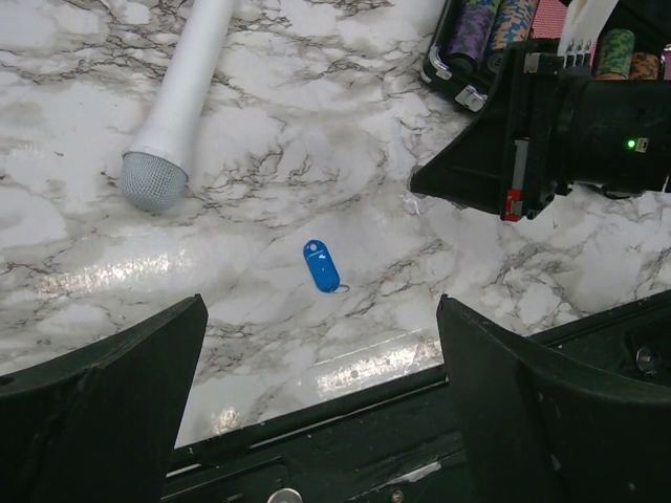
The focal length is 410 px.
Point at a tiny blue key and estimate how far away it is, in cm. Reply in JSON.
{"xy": [316, 252], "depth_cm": 36.8}
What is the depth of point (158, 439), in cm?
11.2
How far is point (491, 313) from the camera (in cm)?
41.9
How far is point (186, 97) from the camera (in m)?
0.317
